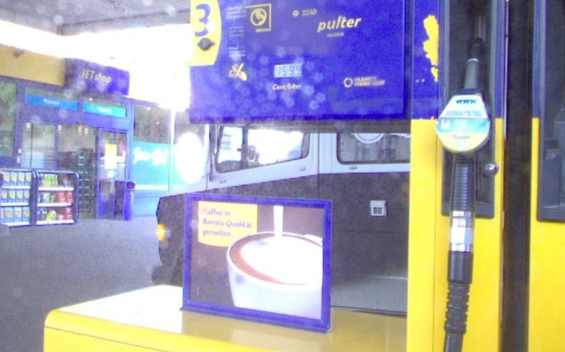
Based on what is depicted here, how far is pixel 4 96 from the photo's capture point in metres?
16.9

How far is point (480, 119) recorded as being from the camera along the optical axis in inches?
47.5

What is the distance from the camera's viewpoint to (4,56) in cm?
1318

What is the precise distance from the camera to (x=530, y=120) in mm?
1186

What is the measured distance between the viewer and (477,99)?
1.15m

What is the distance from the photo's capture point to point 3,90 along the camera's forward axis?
15.6m
